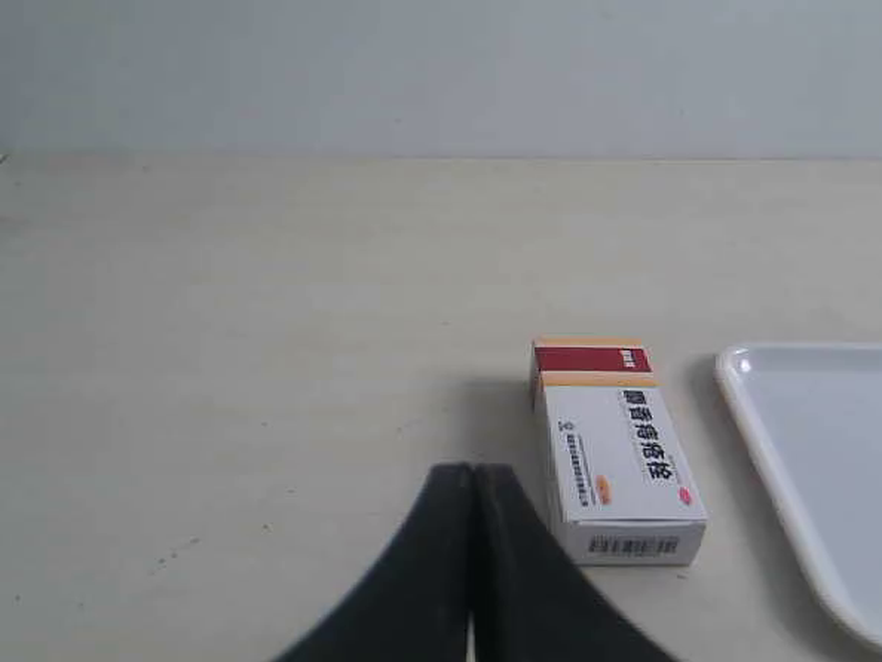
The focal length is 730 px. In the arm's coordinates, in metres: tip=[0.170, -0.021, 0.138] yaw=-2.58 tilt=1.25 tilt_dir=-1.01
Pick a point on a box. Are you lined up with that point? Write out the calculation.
Box: at (618, 453)
Where the gripper would land if lowered vertically: below the image
Error right in the image ≈ 0.066 m
Error up in the image ≈ 0.146 m
Image right, in the arm's axes = (cos(yaw), sin(yaw)) = (cos(-2.58), sin(-2.58)) = (-0.846, -0.533)
Image up, in the arm's axes = (-sin(yaw), cos(yaw)) = (0.533, -0.846)
Move = error right × image right + error up × image up = 0.066 × (-0.846, -0.533) + 0.146 × (0.533, -0.846) = (0.022, -0.159) m
Target = tip + move = (0.170, -0.021) + (0.022, -0.159) = (0.192, -0.180) m
Length of the move = √(0.022² + (-0.159)²) = 0.161 m
Lined up (within 0.02 m)? 0.161 ≥ 0.02, so no
